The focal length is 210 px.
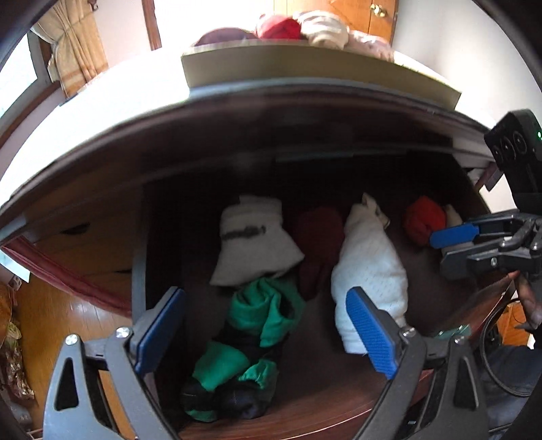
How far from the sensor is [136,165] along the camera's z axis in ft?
0.43

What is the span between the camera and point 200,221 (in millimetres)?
239

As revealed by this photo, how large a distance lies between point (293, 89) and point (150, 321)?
14.7 cm

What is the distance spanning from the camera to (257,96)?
0.355ft

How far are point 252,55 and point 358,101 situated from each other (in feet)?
0.27

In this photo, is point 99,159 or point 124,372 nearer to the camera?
point 124,372

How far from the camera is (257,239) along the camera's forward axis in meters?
0.18

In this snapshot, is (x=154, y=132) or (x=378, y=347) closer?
(x=378, y=347)

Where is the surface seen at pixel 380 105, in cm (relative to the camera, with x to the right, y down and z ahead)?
(9.0, -9.8, 12.1)

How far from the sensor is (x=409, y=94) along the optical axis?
11.7 cm

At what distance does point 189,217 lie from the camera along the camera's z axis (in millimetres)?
241

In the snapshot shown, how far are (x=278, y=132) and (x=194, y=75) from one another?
0.08m

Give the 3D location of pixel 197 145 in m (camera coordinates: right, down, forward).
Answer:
(-0.048, -0.061, 0.133)

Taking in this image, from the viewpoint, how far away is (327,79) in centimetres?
11.3

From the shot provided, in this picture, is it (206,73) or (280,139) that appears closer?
(206,73)

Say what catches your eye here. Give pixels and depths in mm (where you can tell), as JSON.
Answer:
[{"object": "shallow tray", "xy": [271, 68], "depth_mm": 114}, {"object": "bright red roll", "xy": [423, 220], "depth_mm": 225}, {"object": "open dark-wood drawer", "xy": [339, 399]}]

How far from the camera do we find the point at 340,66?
0.11 m

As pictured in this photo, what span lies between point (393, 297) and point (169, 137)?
22.6cm
